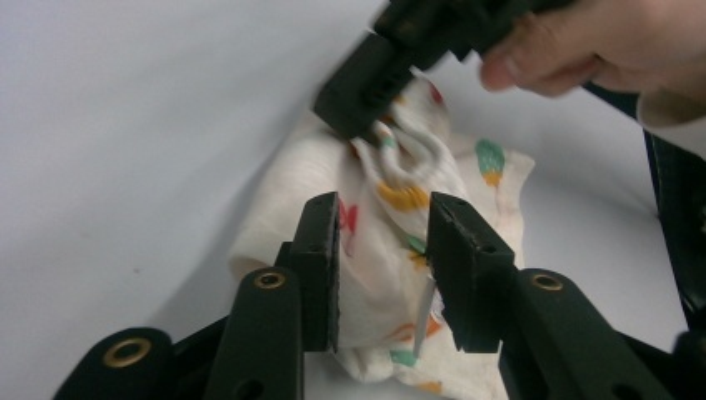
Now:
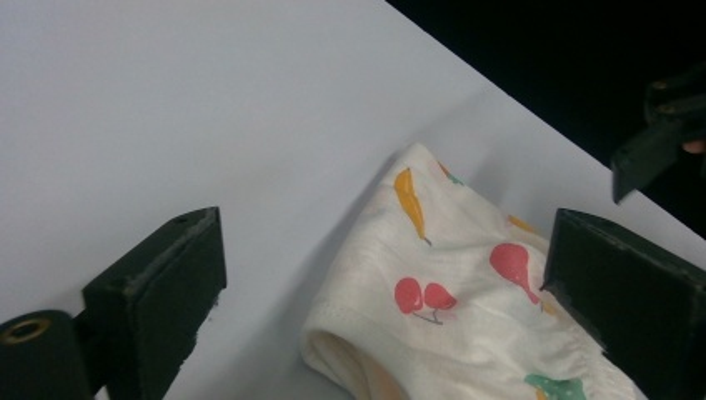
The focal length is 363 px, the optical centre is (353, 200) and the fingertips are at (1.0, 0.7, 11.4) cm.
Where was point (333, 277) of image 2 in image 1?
[257, 205]
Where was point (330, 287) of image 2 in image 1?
[253, 214]
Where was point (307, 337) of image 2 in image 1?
[229, 264]
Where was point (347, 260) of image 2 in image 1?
[268, 187]
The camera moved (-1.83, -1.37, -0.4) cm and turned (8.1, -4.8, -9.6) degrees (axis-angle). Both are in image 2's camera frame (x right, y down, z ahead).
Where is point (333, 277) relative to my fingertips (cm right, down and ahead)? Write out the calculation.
In image 1: (257, 205)
Lens distortion: small
Corrected for the turn = (257, 205) rotated by (-8.1, 4.8, 9.6) degrees = (284, 242)
Parallax in x = 284 - 333 = -49 px
Pixels from centre = 284 - 353 = -69 px
Depth = (focal length * move right - pixels from centre * move ahead) / parallax = (363 * (-1.83) - (-69) * (-0.4)) / (-49) = (-664.29 - 27.6) / (-49) = -691.89 / (-49) = 14.1 cm
Right of the camera = (x - centre x) * depth / focal length = (333 - 353) * 14.1 / 363 = -0.8 cm
Down from the camera = (y - centre y) * depth / focal length = (277 - 200) * 14.1 / 363 = 3.0 cm
From the fingertips = (right, down, depth) - fingertips = (-0.8, 3.0, 14.1) - (1.0, 0.7, 11.4) = (-1.8, 2.3, 2.7) cm
Would the fingertips close on that exact spot? no
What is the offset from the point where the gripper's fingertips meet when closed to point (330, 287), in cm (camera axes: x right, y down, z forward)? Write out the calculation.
In image 1: (253, 214)
Lens distortion: small
Corrected for the turn = (253, 214) rotated by (-8.1, 4.8, 9.6) degrees = (279, 251)
Parallax in x = 279 - 330 = -51 px
Pixels from centre = 279 - 353 = -74 px
Depth = (focal length * move right - pixels from centre * move ahead) / parallax = (363 * (-1.83) - (-74) * (-0.4)) / (-51) = (-664.29 - 29.6) / (-51) = -693.89 / (-51) = 13.6 cm
Right of the camera = (x - centre x) * depth / focal length = (330 - 353) * 13.6 / 363 = -0.9 cm
Down from the camera = (y - centre y) * depth / focal length = (287 - 200) * 13.6 / 363 = 3.3 cm
From the fingertips = (right, down, depth) - fingertips = (-0.9, 3.3, 13.6) - (1.0, 0.7, 11.4) = (-1.9, 2.6, 2.2) cm
Would the fingertips close on that exact spot? no
